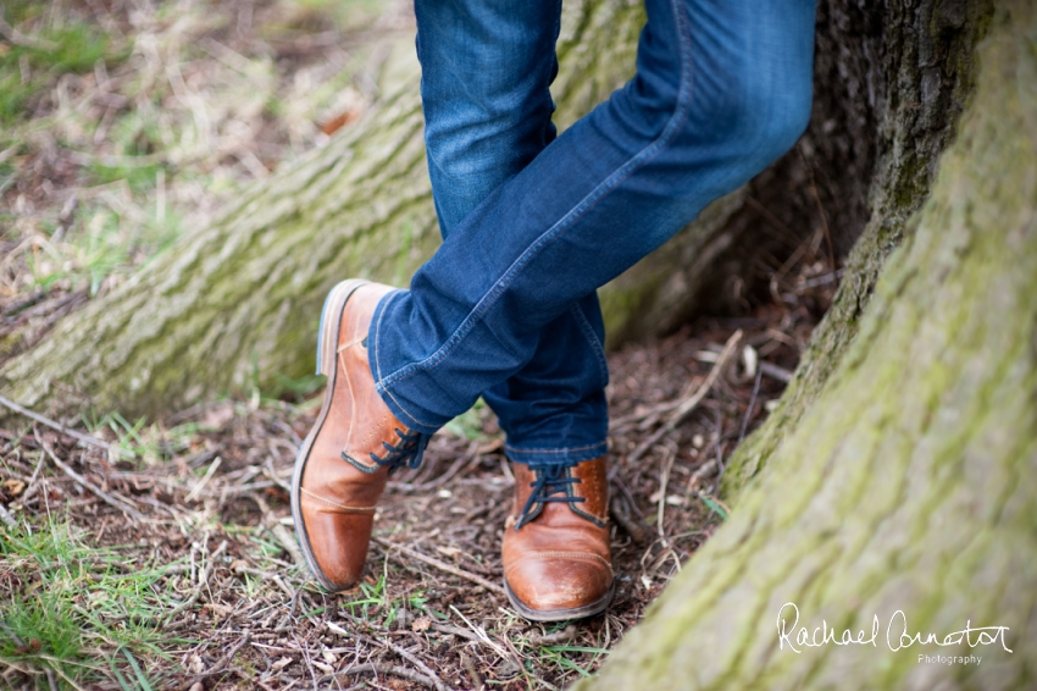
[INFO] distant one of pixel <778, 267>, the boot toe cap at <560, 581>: pixel <778, 267>
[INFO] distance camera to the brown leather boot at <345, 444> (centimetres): 96.2
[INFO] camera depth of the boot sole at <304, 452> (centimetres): 99.2
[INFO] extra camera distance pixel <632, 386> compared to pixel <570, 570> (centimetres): 31.5
